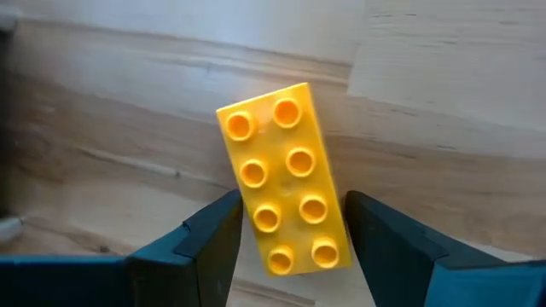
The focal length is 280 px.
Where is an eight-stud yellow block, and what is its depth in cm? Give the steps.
Pixel: (270, 123)
Endpoints: (261, 96), (308, 271)
Size in the image = √((308 − 261)² + (271 − 96)²) = 181 px
True size ≈ 6.1 cm
Distance = focal length × true size / size in the image = 280 × 6.1 / 181 = 9.4 cm
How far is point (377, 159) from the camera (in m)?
0.104
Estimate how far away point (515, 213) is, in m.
0.098
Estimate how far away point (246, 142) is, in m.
0.091
